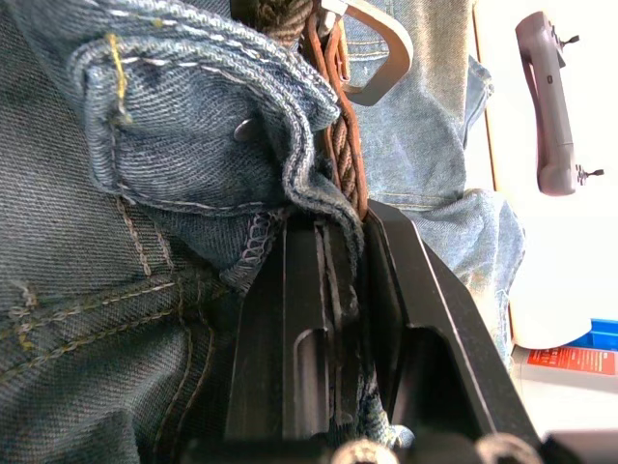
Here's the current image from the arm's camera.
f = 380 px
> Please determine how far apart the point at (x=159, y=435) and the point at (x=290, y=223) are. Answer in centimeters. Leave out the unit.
5.7
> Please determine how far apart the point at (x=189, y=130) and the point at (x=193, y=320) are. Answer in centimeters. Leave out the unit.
4.9
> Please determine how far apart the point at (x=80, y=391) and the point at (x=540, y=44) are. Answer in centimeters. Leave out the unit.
49.5
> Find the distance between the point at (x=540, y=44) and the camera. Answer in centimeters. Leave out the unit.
40.2
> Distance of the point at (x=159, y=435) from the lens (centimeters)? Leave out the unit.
8.6
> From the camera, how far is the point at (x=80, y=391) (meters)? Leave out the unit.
0.073
